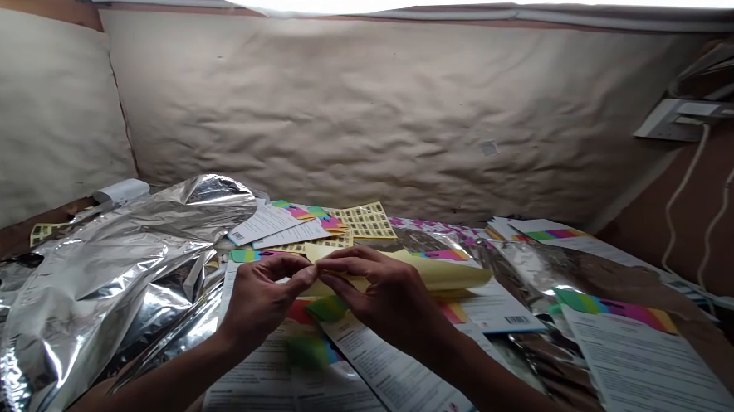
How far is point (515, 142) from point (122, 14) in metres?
0.868

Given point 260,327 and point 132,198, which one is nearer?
point 260,327

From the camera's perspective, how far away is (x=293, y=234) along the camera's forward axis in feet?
1.771

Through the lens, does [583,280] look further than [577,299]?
Yes

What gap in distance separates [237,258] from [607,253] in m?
0.715

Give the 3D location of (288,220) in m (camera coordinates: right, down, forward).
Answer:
(-0.175, 0.046, 0.568)

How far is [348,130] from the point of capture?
0.575 m

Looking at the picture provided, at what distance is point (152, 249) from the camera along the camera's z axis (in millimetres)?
412

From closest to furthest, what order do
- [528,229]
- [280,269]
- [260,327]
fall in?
[260,327]
[280,269]
[528,229]

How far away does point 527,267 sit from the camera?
62.8 centimetres

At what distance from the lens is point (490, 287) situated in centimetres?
54.0

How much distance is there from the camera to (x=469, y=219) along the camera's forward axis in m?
0.787

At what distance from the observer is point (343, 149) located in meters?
0.605

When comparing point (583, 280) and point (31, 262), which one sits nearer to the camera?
point (31, 262)

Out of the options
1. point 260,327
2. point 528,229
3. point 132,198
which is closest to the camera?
point 260,327

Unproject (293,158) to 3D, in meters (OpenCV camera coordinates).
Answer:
(-0.179, -0.152, 0.609)

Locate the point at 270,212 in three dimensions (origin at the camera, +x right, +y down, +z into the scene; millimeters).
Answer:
(-228, 23, 593)

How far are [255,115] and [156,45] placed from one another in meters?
0.271

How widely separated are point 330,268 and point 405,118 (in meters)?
0.447

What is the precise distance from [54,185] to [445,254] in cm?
82.4

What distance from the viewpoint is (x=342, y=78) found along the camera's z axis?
0.495 m

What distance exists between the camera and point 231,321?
23.9 cm

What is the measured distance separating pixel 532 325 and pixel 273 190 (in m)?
0.575
